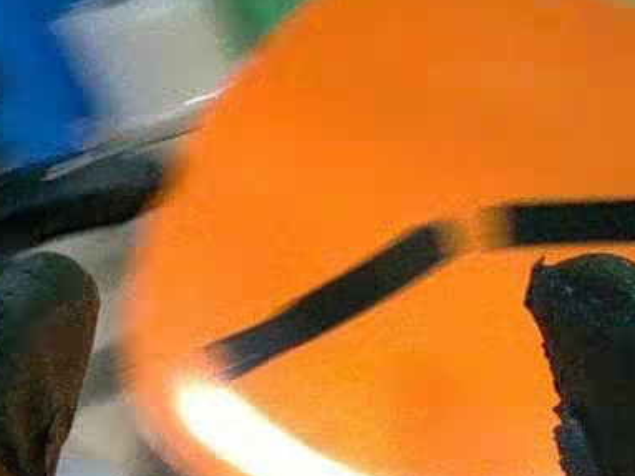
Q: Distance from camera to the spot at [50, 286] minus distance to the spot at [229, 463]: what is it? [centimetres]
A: -13.1
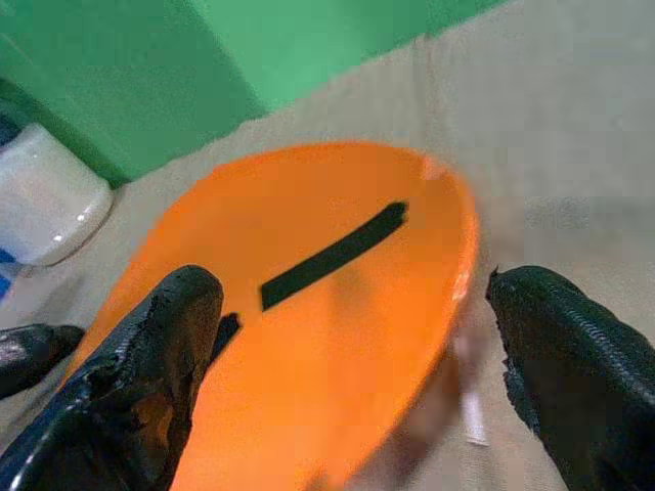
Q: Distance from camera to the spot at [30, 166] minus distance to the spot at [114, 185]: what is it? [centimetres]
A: -8.8
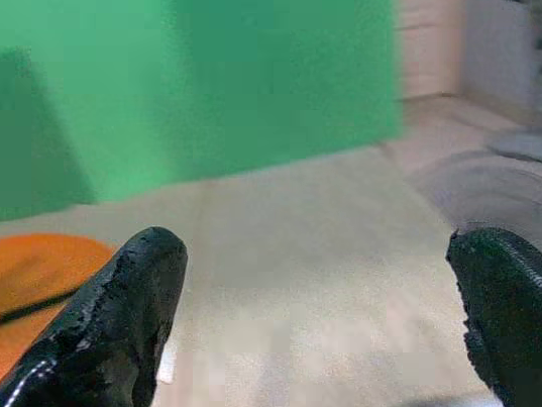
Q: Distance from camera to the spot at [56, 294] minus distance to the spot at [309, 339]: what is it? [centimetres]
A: 9.8
